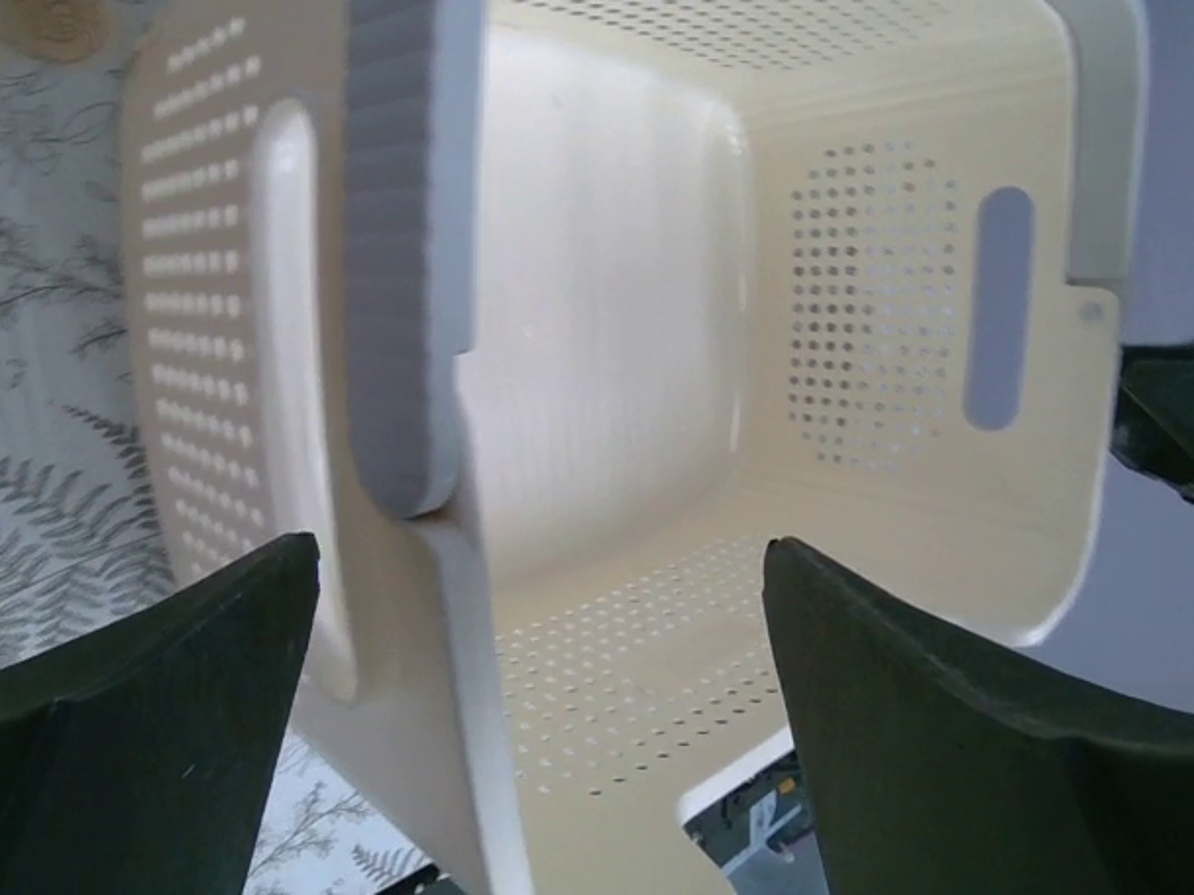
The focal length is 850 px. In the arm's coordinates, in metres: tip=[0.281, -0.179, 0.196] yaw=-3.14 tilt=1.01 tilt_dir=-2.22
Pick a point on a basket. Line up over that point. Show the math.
Basket: pixel (627, 244)
Going straight down, the gripper lands at: (157, 440)
Offset right in the picture ~ 0.235 m
Offset up in the picture ~ 0.080 m
Picture right, in the arm's axes = (cos(yaw), sin(yaw)) = (cos(-3.14), sin(-3.14)) = (-1.000, -0.002)
Picture up, in the arm's axes = (-sin(yaw), cos(yaw)) = (0.002, -1.000)
Move = offset right * picture right + offset up * picture up = 0.235 * (-1.000, -0.002) + 0.080 * (0.002, -1.000) = (-0.235, -0.080) m
Goal = tip + move = (0.281, -0.179) + (-0.235, -0.080) = (0.046, -0.259) m
Length of the move = sqrt((-0.235)**2 + (-0.080)**2) = 0.248 m
Lined up before moving (within 0.02 m)? 0.248 >= 0.02, so no
